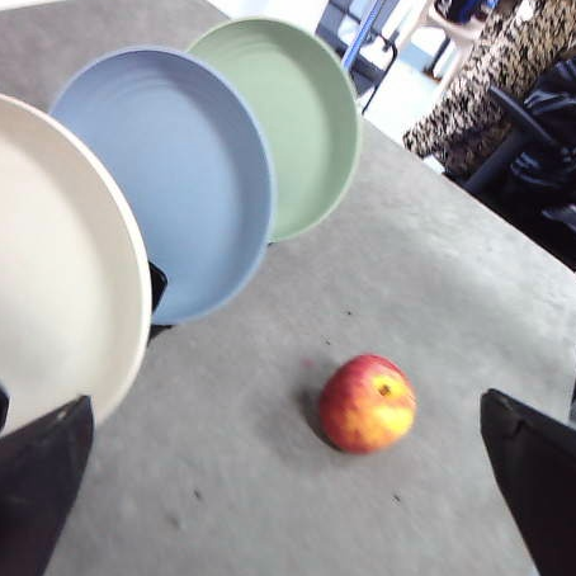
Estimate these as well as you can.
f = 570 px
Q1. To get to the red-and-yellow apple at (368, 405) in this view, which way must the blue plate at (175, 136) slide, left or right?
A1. Right.

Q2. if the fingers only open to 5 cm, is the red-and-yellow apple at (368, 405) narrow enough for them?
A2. No.

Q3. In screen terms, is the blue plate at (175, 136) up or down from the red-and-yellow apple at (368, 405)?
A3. Up.

